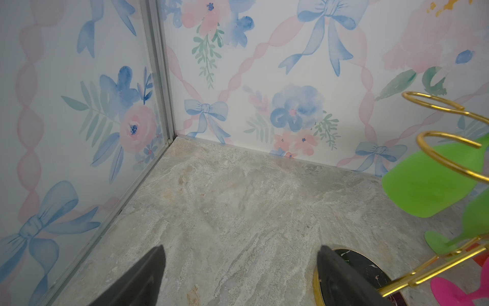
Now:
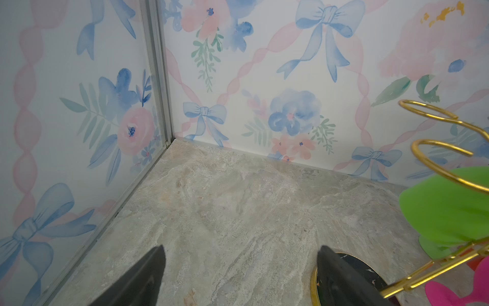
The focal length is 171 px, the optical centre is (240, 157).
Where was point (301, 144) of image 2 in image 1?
[304, 140]
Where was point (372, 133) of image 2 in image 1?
[376, 128]
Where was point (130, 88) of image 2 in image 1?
[131, 86]
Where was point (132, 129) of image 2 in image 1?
[134, 127]
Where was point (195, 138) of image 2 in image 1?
[197, 136]
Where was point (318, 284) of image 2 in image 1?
[321, 280]
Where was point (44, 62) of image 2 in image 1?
[44, 61]
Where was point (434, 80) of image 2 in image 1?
[441, 72]
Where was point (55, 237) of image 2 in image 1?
[60, 234]
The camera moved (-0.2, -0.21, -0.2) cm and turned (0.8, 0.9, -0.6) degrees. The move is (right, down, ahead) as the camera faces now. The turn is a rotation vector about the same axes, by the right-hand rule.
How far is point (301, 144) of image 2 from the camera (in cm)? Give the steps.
Same point in image 1: (304, 140)
Lens distortion: small
Corrected for the turn = (304, 140) rotated by (-0.8, -0.9, 0.6) degrees = (301, 143)
Disparity in y = 143 - 144 = -1 px, too small to triangulate
Estimated depth: about 56.9 cm
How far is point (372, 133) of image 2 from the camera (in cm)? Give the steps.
Same point in image 1: (376, 128)
Lens distortion: small
Corrected for the turn = (376, 128) rotated by (-0.8, -0.9, 0.6) degrees = (372, 132)
Disparity in y = 132 - 133 = -1 px, too small to triangulate
Estimated depth: about 51.7 cm
